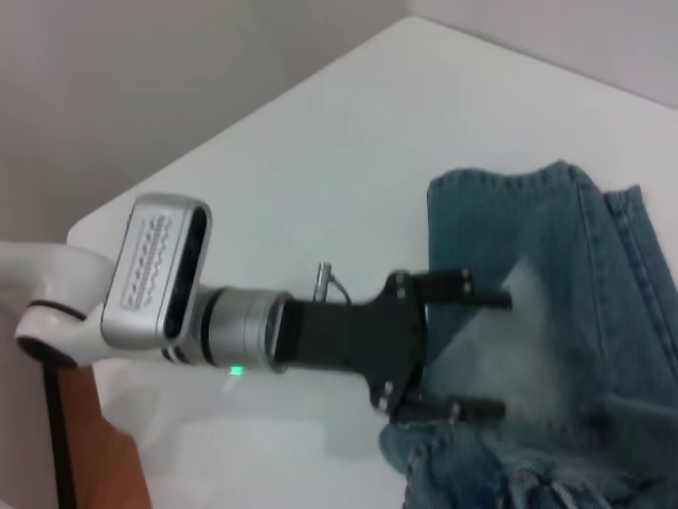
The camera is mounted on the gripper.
Prompt: I wonder if pixel [381, 474] is further away from the camera than the flat hems at pixel [509, 186].
Response: nope

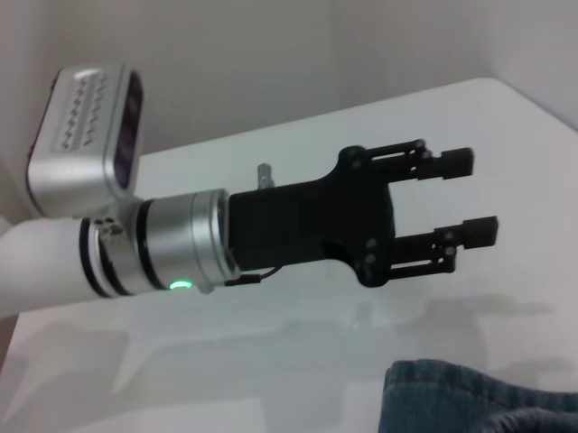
Prompt: I wonder if pixel [262, 339] is further away from the camera than pixel [307, 218].
Response: yep

